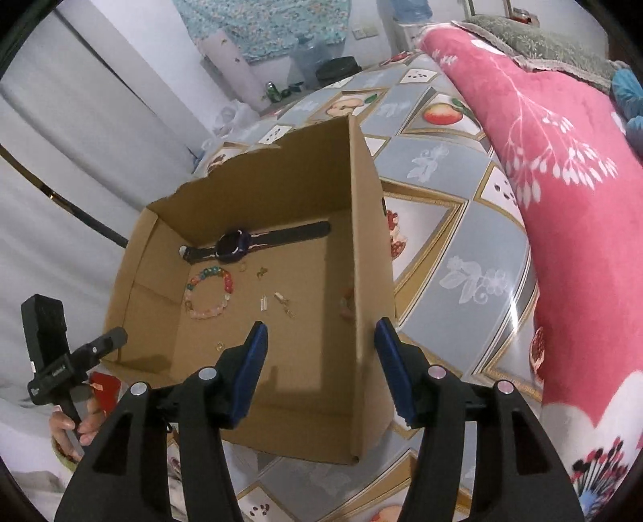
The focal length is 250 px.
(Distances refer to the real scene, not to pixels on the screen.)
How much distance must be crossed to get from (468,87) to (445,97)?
0.225ft

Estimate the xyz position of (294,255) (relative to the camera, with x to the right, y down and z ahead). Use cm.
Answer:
(-2.6, -1.0, 27.0)

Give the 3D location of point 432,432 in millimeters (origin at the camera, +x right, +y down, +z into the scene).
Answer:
(30, 45, 50)

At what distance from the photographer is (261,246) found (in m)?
0.294

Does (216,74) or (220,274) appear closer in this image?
(220,274)

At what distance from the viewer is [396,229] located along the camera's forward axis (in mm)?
233

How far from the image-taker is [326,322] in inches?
8.78

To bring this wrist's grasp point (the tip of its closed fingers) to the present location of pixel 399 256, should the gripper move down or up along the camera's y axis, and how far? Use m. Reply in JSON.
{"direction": "up", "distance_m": 0.045}

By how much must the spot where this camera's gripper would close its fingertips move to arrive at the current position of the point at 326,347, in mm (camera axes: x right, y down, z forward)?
(6, 37, 83)

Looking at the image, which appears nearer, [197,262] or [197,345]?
[197,345]

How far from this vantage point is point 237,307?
0.271 m

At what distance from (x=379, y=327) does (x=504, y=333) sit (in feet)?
0.385

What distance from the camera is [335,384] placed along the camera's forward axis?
195 mm

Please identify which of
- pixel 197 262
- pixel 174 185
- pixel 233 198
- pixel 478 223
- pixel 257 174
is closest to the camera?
pixel 478 223

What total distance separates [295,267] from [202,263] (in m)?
0.159

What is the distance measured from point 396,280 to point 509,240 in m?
0.112

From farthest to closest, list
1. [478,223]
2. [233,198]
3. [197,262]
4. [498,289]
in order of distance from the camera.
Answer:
1. [197,262]
2. [233,198]
3. [478,223]
4. [498,289]

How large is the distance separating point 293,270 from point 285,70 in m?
1.951

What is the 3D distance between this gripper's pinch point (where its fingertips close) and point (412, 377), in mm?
63

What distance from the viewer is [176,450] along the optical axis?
222mm

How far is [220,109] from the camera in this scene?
152.7cm

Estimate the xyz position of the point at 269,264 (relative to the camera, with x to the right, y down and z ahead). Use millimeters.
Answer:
(-56, -2, 279)

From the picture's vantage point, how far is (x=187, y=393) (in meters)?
0.063

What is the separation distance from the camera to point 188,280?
1.082 feet

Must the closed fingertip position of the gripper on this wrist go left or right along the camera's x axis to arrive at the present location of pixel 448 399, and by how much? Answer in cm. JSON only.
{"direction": "right", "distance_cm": 3.9}

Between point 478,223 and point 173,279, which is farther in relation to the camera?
point 173,279

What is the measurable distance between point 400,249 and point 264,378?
0.597 ft
